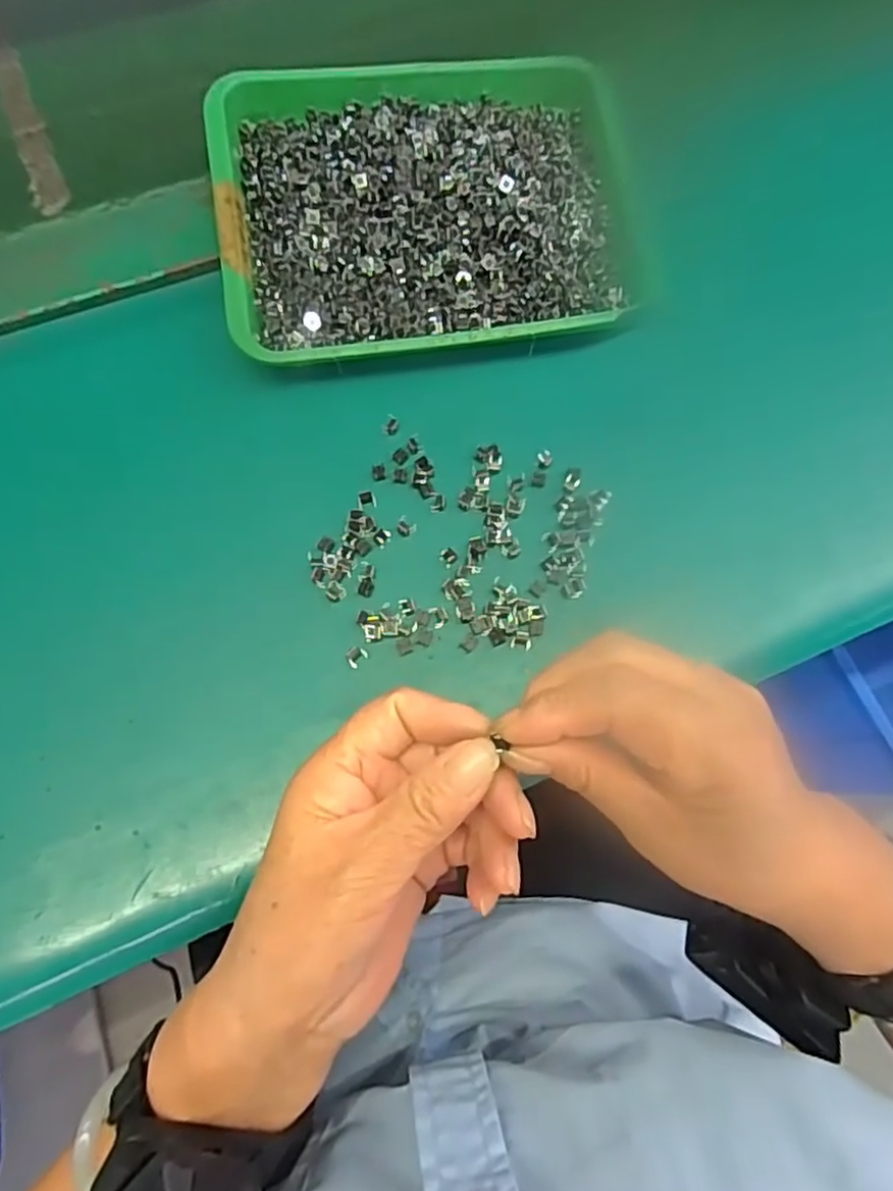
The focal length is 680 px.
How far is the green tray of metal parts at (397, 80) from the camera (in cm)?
35.6
